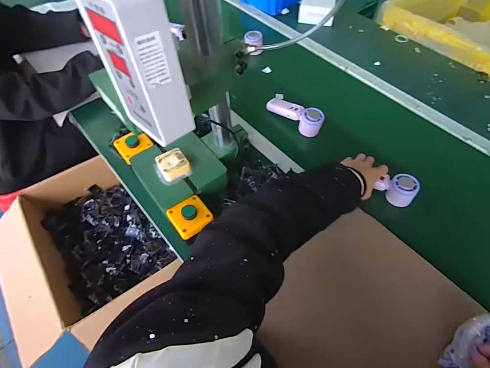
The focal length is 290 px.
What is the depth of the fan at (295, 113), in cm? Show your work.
Opposite edges: (268, 101), (321, 128)
True size ~ 15.8 cm
Size in the image = sqrt((321 - 268)**2 + (128 - 101)**2) = 59 px
Depth = focal length * true size / size in the image = 290 * 15.8 / 59 = 77.7 cm
